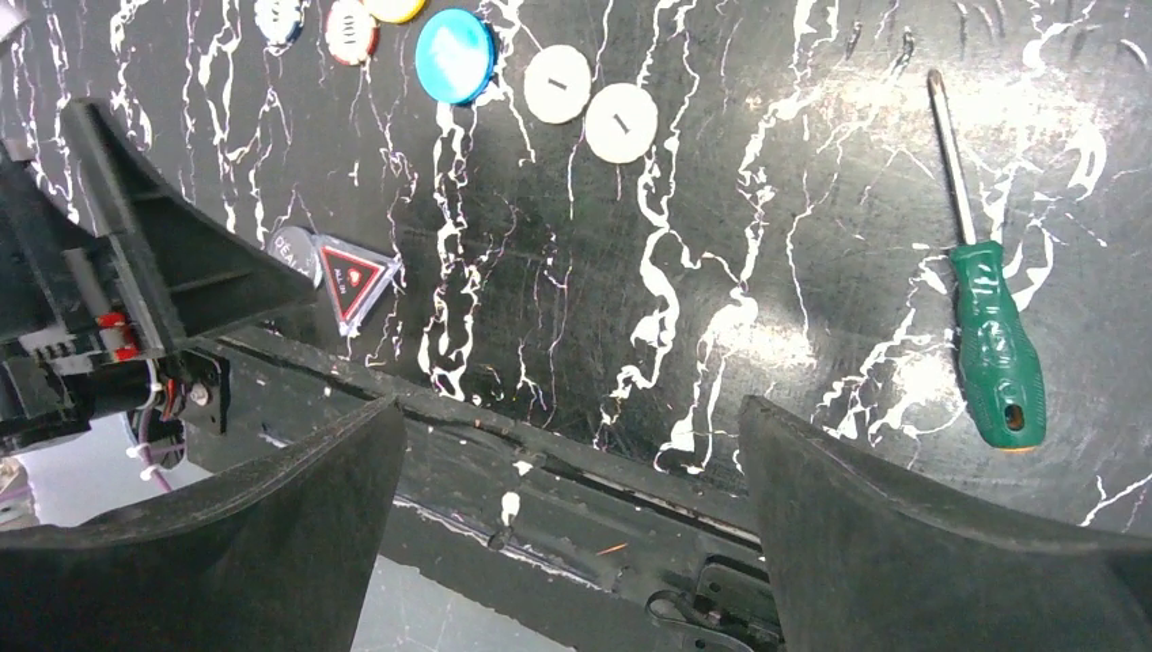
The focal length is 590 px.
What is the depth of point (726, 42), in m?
0.277
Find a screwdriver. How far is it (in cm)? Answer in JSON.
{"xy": [1001, 376], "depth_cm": 23.5}
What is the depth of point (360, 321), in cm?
41.0
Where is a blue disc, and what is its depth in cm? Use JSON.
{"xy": [454, 46], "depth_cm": 33.3}
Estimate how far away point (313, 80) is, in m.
0.388
